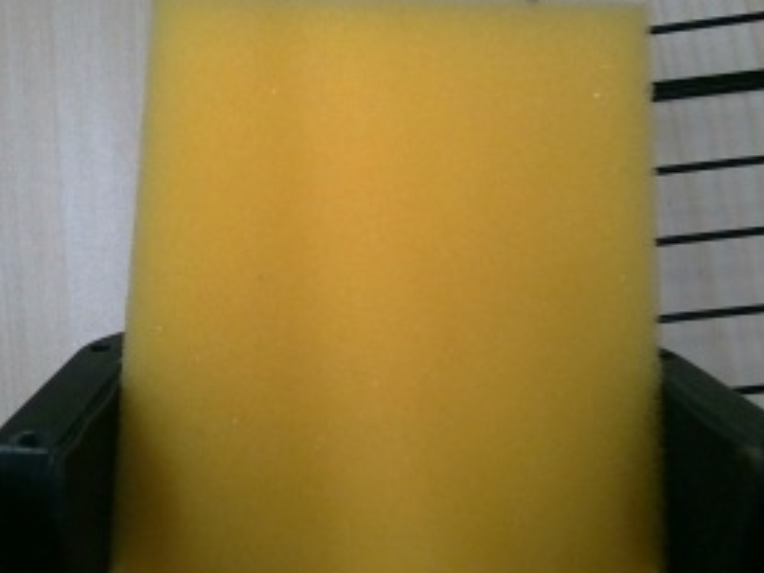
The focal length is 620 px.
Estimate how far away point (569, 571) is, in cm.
7.1
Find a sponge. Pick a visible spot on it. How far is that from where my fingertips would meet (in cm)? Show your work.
Where the fingertips would meet: pixel (357, 356), depth ≈ 11.2 cm
Sponge: pixel (390, 321), depth ≈ 7.2 cm
Ahead = object depth - fingertip depth = 7.2 - 11.2 = -4.0 cm
Right of the fingertips ≈ 0.1 cm
Down from the fingertips ≈ -0.6 cm
Straight-line distance = √(ahead² + right² + down²) = √((-4.0)² + 0.1² + (-0.6)²) = 4.0 cm
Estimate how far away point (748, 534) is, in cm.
6.3
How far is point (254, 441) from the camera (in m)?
0.07
